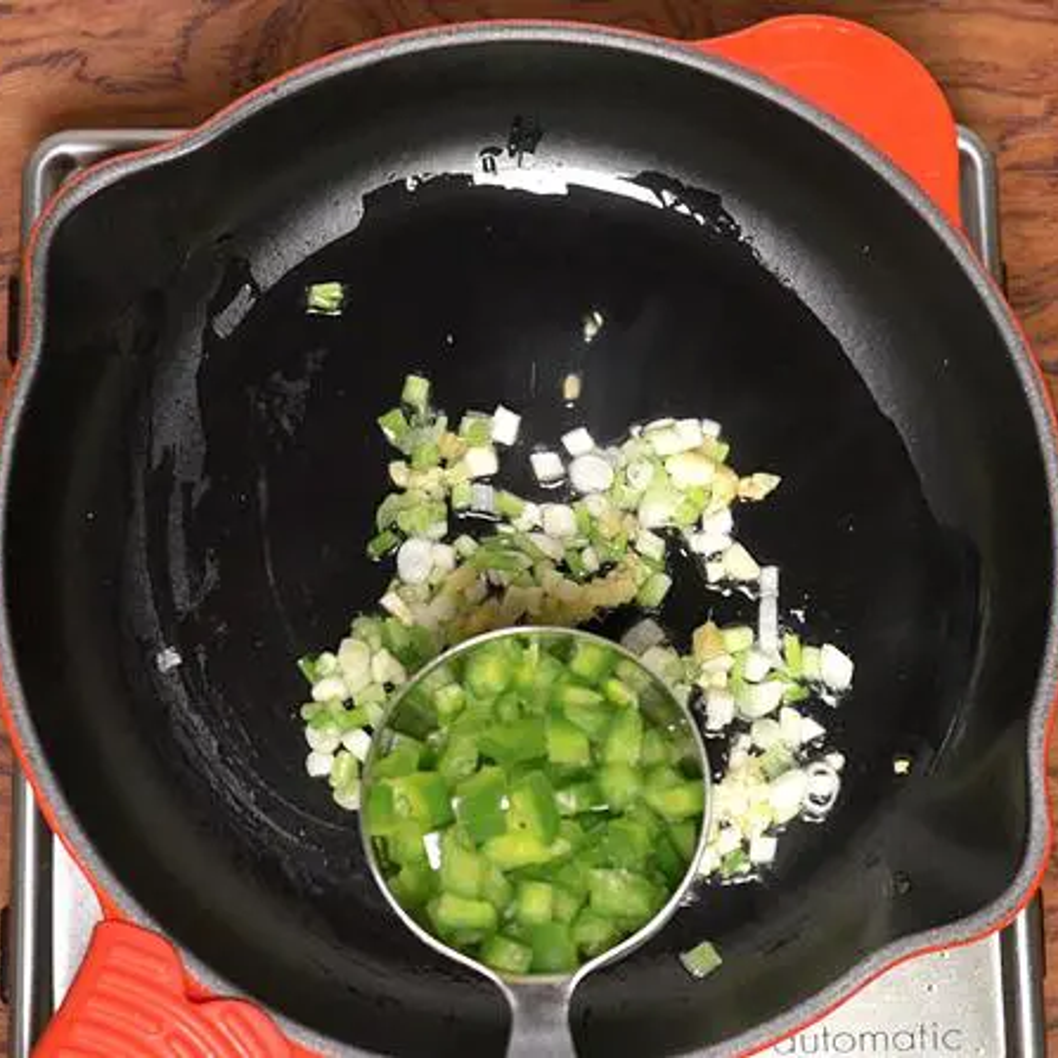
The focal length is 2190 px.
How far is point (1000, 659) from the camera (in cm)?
55.2
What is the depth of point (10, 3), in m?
0.62
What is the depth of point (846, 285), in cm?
58.1
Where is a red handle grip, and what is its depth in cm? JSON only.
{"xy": [860, 91], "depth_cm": 55.5}
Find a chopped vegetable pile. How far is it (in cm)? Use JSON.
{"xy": [581, 581], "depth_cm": 57.7}
